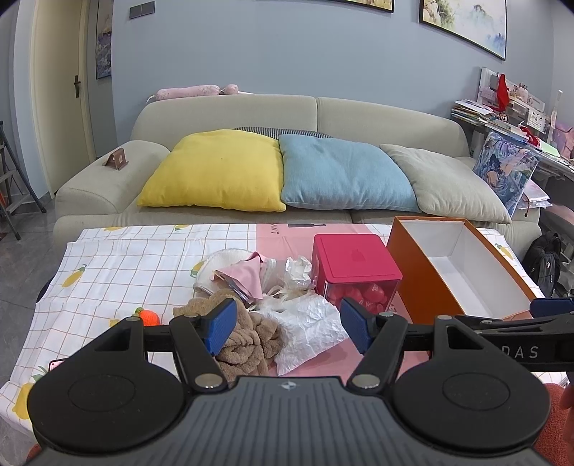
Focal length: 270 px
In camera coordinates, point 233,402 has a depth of 5.2 cm.
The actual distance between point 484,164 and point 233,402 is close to 134.6 cm.
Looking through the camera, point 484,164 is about 95.8 cm away.
